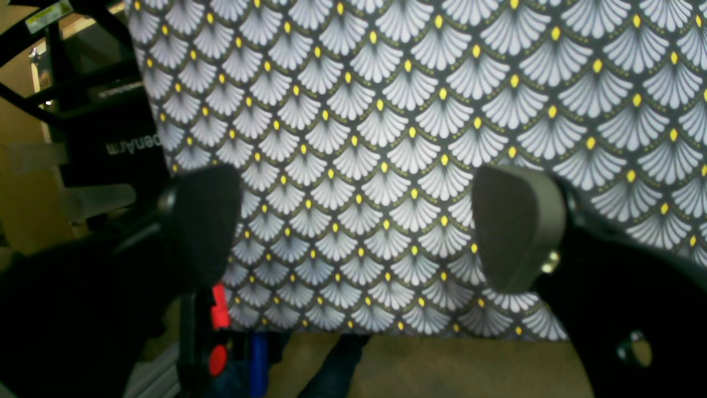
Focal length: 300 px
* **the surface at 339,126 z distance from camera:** 20.6cm.
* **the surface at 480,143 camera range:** 18.5cm.
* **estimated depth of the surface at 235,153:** 23.3cm.
